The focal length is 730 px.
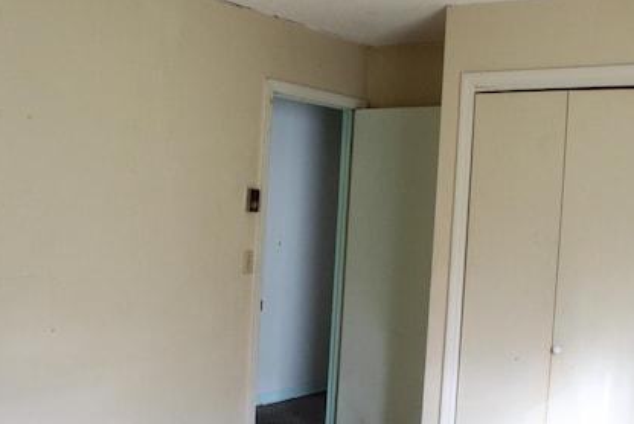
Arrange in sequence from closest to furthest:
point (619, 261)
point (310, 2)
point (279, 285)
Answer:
point (619, 261) < point (310, 2) < point (279, 285)

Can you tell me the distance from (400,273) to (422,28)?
1.26 m

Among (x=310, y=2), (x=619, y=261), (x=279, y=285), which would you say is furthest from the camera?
(x=279, y=285)

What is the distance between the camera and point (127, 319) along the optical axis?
3100 mm

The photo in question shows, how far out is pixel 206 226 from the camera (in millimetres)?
3408

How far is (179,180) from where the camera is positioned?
10.8 feet

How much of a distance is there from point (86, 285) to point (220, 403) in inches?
38.2

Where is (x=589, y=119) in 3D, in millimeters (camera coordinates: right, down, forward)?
(1079, -365, 2907)

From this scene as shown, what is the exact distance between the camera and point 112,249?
9.95 ft

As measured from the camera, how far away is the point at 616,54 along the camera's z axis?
112 inches

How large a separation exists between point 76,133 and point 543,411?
218cm

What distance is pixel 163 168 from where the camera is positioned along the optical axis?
10.6ft

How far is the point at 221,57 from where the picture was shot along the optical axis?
11.3ft

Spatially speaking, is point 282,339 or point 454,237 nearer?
point 454,237

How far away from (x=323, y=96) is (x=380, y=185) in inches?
22.0

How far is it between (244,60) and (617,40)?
1.66 m

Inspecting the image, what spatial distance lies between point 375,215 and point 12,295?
1.94m

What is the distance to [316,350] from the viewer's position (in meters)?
5.36

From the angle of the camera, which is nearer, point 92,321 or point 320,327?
point 92,321

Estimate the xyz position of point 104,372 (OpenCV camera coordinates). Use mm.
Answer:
(-881, 667, 3030)

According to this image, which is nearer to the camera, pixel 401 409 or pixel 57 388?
pixel 57 388

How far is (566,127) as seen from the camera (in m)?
2.96

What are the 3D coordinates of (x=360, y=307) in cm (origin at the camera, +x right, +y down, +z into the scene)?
(24, 53, 403)
